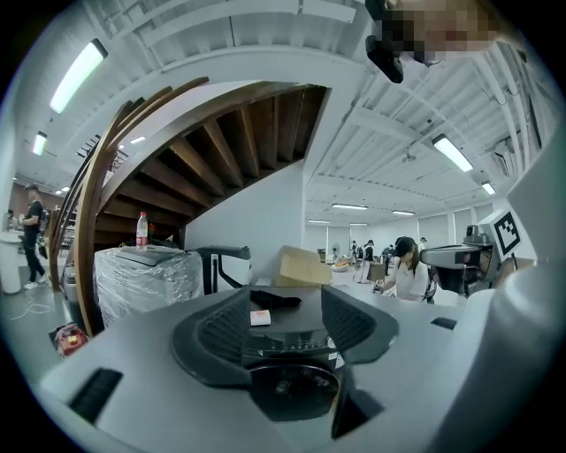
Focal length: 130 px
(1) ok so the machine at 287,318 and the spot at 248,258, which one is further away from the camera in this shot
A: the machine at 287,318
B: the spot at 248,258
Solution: B: the spot at 248,258
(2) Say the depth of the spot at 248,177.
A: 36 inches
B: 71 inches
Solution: B: 71 inches
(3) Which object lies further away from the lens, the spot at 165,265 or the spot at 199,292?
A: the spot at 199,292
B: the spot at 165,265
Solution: A: the spot at 199,292
